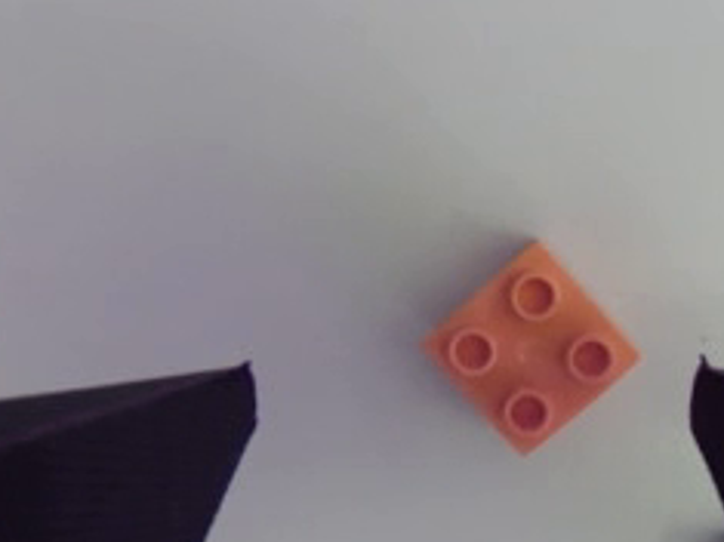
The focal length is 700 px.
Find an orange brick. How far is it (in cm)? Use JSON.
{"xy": [531, 346], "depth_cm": 13.3}
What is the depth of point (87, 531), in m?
0.063
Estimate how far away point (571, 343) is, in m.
0.130
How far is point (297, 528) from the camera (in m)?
0.157
